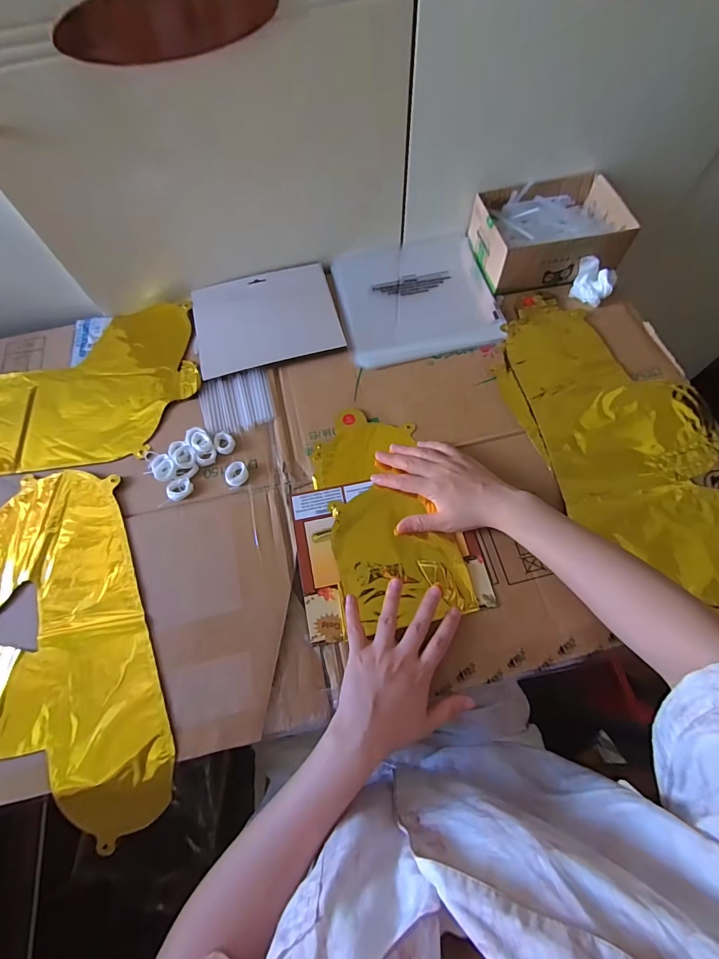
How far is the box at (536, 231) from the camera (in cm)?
57.0
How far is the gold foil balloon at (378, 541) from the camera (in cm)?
46.2
